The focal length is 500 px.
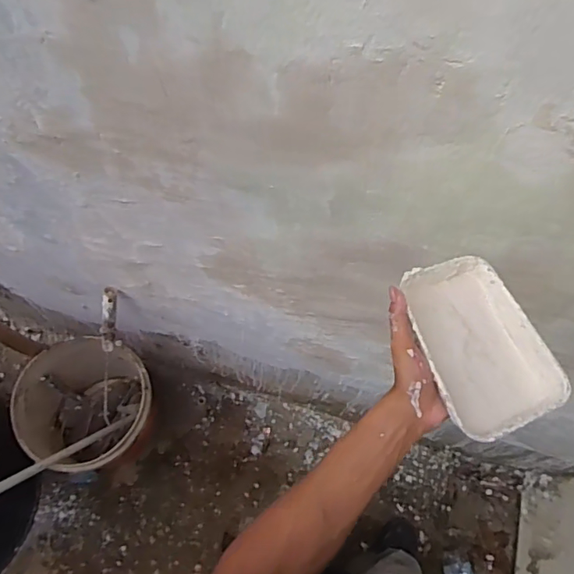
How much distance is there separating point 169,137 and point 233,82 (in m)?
0.135

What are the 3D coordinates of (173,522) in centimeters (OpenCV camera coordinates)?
(-33.6, 69.9, 147.4)

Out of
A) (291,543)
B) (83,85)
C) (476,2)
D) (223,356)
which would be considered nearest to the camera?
(476,2)

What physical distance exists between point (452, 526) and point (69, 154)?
59.35 inches

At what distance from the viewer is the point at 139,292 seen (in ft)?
3.752

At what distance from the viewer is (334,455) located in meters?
0.478

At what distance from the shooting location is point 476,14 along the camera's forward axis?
0.392m

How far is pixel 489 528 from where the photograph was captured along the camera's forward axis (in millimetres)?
1560

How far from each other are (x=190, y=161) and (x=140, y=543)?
1.248 m

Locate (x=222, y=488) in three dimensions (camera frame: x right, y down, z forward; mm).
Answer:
(-199, 621, 1537)

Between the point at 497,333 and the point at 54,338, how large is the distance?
1557 millimetres

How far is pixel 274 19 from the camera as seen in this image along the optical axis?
43.8 cm

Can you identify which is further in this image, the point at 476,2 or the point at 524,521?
the point at 524,521

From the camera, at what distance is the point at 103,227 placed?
922 mm

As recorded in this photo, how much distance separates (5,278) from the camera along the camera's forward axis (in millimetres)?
1322

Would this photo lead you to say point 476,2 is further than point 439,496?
No

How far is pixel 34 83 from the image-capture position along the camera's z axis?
0.589 meters

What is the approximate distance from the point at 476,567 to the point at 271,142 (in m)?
1.484

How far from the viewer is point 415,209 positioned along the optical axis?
0.621 m

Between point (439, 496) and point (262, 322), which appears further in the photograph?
point (439, 496)

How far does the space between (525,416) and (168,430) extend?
1287mm

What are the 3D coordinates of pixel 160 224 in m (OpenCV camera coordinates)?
(-0.210, -0.104, 0.829)

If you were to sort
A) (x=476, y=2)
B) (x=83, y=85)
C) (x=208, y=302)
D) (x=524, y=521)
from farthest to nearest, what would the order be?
(x=524, y=521), (x=208, y=302), (x=83, y=85), (x=476, y=2)
